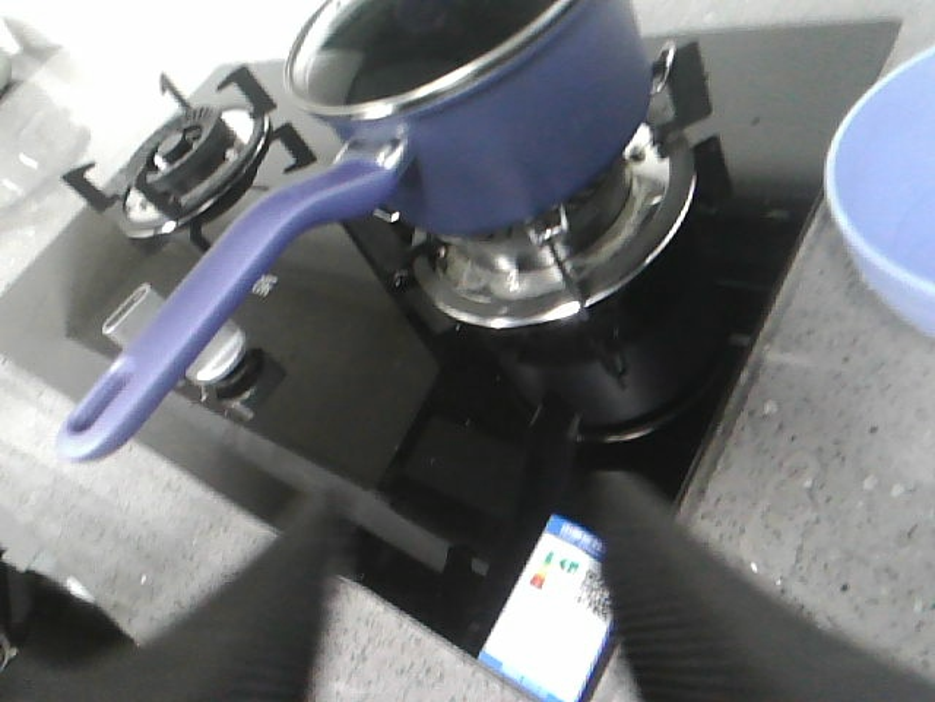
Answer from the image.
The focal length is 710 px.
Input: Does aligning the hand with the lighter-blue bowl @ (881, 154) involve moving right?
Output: yes
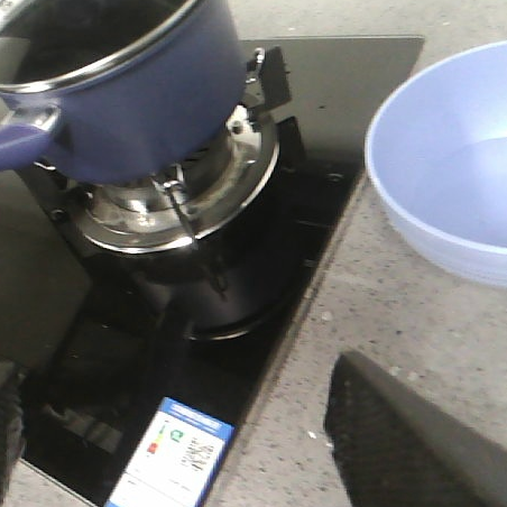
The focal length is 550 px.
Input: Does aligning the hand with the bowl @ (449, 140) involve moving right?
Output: yes
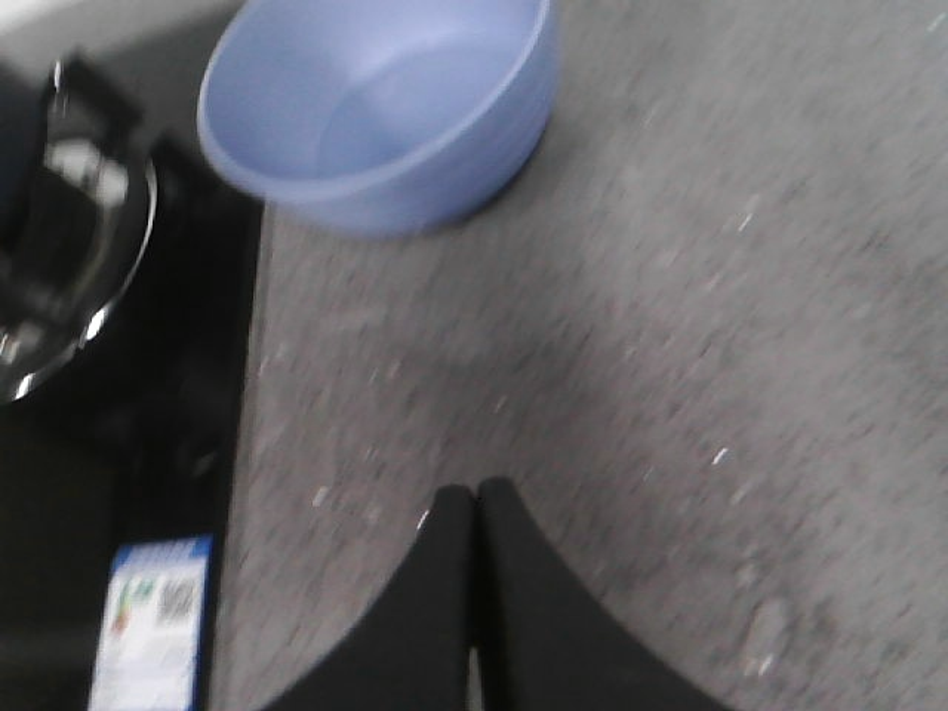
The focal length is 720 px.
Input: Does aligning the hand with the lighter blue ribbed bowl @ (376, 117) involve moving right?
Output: no
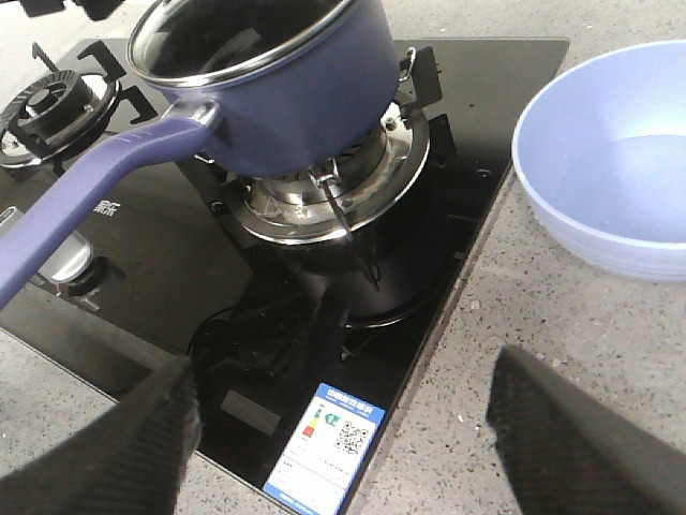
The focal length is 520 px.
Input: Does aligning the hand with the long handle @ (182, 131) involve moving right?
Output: no
